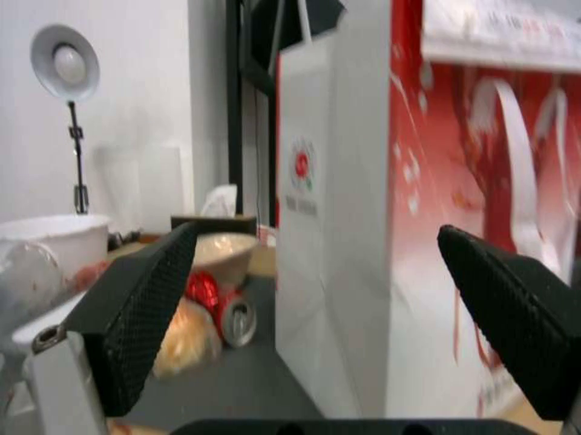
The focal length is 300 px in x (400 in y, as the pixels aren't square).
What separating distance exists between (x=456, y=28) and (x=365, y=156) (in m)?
0.078

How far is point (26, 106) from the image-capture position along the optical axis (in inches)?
38.39

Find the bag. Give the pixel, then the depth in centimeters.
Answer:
(364, 241), 21.6 centimeters

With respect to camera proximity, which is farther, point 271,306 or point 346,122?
point 271,306

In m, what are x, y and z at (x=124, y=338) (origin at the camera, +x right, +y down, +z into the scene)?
(-0.041, 0.022, 0.071)

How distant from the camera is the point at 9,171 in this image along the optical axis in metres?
1.023

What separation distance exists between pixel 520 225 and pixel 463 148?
60 millimetres

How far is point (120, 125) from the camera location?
35.95 inches

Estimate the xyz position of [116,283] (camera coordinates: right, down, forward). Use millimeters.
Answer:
(-48, 13, 79)

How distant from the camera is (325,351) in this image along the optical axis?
0.272m

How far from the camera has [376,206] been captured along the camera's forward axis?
0.201m

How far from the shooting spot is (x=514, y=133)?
0.703ft

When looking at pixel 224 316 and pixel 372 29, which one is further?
pixel 224 316

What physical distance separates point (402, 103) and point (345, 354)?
6.01 inches

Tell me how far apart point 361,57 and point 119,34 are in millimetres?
939

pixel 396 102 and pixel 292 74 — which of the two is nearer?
pixel 396 102

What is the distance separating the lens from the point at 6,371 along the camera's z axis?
34.7 centimetres

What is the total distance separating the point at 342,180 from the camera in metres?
0.238
